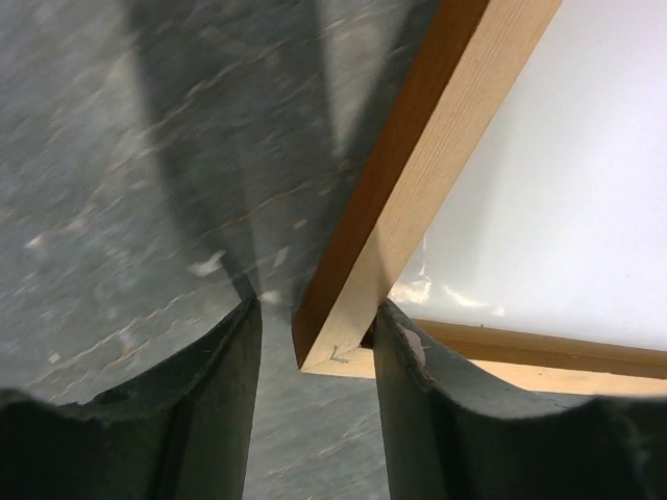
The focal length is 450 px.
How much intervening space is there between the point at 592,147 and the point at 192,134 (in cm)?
11.3

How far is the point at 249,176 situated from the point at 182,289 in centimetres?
4.5

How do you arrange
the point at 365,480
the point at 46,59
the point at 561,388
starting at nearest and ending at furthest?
the point at 46,59, the point at 561,388, the point at 365,480

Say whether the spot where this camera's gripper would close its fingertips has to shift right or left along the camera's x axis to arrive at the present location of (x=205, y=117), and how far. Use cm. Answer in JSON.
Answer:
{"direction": "left", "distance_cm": 2.4}

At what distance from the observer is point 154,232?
0.406 feet

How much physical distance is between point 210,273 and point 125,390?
0.208 ft

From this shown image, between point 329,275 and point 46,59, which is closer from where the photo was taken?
point 46,59

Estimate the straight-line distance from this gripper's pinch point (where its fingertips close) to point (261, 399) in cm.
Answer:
5.8

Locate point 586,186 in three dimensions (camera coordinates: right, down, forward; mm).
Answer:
(79, -20, 142)

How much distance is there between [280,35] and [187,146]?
35 millimetres

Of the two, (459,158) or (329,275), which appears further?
(329,275)

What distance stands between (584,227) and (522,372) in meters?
0.058

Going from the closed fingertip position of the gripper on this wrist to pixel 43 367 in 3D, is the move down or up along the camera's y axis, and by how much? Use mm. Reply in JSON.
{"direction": "down", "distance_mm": 20}

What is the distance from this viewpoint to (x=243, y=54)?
10.0 cm

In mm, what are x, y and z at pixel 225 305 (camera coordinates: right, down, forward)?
(-35, 18, 146)

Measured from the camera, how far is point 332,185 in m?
0.126

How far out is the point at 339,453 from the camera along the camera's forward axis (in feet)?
0.735

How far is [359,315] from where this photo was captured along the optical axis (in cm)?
13.3

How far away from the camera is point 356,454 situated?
229 millimetres

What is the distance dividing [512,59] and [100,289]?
0.124m

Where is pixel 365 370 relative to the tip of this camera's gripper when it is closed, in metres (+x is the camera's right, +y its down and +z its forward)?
(0.017, 0.021, 0.001)

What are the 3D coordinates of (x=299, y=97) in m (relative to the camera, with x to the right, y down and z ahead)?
(-0.008, -0.037, 0.108)

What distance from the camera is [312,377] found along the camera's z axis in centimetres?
18.0

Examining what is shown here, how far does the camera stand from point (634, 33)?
11.2 cm

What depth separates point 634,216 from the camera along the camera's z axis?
0.503ft

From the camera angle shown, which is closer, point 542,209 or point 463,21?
point 463,21

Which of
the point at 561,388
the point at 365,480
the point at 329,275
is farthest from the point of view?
the point at 365,480
